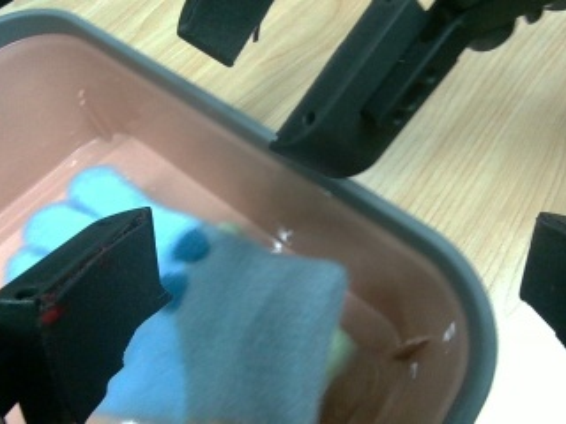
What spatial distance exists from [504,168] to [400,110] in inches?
7.31

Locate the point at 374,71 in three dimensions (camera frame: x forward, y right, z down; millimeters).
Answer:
(74, 18, -28)

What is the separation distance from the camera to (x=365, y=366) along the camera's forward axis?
18.3cm

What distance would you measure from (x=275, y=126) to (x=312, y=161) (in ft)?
0.606

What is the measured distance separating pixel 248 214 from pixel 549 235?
0.163 metres

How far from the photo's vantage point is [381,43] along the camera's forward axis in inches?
2.80

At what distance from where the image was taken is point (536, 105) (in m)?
0.249

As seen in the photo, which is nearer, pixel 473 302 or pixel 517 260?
pixel 473 302

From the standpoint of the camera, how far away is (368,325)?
191 mm

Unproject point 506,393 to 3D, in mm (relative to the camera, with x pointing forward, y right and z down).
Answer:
(173, 105, 85)

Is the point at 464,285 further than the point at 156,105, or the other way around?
the point at 156,105

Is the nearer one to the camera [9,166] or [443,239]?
[443,239]

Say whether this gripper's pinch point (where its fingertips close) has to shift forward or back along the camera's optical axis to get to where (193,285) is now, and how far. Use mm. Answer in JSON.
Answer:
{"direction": "forward", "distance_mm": 23}

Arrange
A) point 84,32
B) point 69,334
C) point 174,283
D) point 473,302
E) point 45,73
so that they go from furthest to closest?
1. point 45,73
2. point 84,32
3. point 174,283
4. point 473,302
5. point 69,334

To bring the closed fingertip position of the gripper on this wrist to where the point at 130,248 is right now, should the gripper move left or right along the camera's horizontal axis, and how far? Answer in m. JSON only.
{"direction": "left", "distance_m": 0.044}

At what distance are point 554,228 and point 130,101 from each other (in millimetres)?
215

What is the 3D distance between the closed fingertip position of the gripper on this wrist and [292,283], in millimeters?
23

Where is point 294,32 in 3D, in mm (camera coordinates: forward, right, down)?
(308, 10, -144)

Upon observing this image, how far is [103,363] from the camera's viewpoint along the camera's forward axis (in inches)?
2.49

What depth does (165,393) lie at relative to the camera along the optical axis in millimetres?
129

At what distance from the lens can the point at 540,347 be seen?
0.181 metres

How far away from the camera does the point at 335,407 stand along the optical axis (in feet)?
0.580

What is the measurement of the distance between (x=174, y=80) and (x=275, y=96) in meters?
0.115

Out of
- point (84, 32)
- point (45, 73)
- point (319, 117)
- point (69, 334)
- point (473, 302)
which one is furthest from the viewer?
point (45, 73)

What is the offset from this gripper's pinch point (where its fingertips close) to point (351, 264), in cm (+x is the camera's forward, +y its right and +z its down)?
(6.2, 1.5, 1.6)

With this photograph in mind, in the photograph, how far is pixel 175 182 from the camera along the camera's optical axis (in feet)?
0.815

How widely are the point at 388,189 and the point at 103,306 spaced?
0.194 metres
